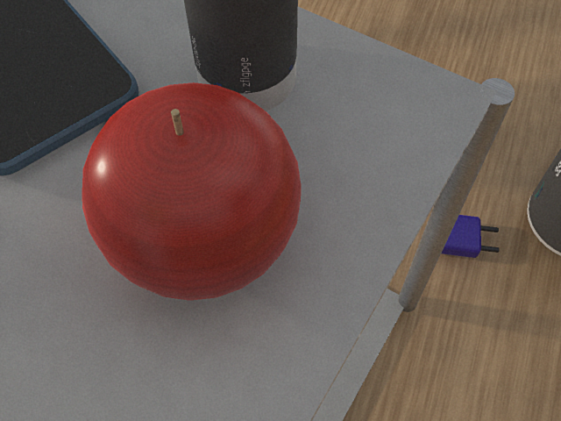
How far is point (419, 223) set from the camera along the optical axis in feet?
0.893

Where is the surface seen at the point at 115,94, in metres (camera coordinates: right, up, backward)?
(-0.074, 0.052, -0.297)

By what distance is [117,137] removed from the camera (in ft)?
0.698

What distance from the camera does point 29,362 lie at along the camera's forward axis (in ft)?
0.802

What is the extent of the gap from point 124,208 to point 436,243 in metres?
0.267

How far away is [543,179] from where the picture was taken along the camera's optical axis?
542 millimetres

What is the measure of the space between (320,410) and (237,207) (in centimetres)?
32.1

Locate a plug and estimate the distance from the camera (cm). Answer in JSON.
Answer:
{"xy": [468, 238], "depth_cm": 54.5}

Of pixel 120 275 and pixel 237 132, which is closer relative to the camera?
pixel 237 132

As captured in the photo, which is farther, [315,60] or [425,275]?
[425,275]

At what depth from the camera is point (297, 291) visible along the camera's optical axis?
25.8 cm

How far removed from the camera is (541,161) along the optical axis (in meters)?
0.602

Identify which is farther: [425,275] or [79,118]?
[425,275]

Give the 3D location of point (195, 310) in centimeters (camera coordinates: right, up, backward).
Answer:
(-3.3, -3.8, -25.4)

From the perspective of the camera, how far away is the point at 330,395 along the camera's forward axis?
49.2 centimetres

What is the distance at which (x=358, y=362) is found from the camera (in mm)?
504

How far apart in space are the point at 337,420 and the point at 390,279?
25.7cm

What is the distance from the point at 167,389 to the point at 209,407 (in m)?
0.017
